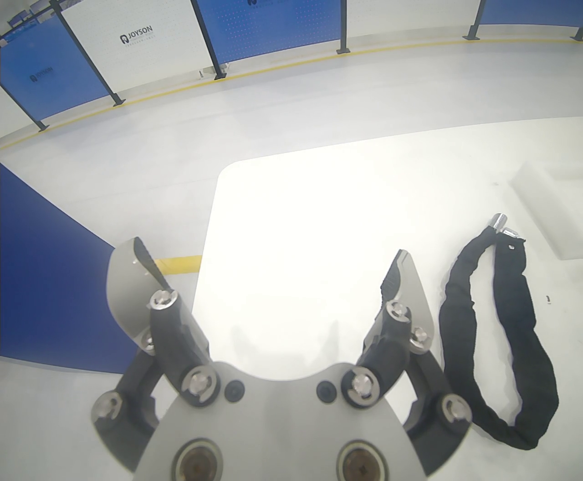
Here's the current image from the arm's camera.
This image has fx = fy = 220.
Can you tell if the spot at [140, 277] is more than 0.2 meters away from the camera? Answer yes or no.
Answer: No
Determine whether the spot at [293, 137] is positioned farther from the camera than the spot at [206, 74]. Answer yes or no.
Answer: No
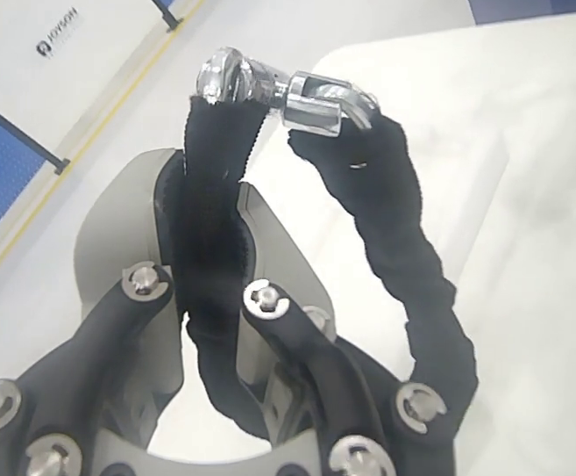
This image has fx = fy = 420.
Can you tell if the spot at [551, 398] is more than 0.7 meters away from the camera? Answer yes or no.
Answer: No
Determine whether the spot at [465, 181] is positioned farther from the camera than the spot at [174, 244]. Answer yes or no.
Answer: Yes
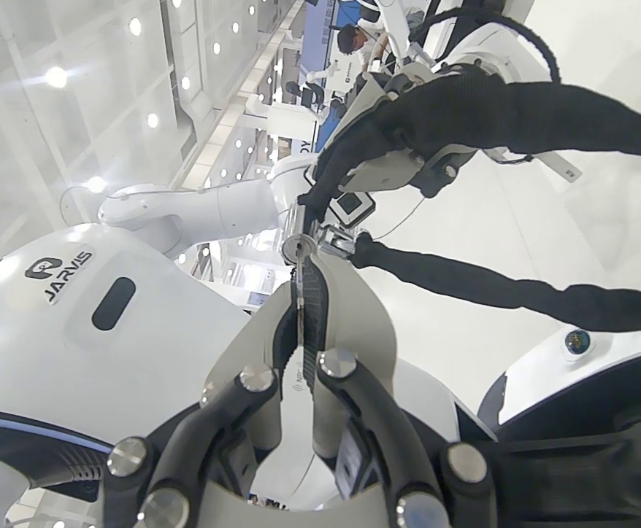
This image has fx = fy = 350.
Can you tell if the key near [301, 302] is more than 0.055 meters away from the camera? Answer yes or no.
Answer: Yes
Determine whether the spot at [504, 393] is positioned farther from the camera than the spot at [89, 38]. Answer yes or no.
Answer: No
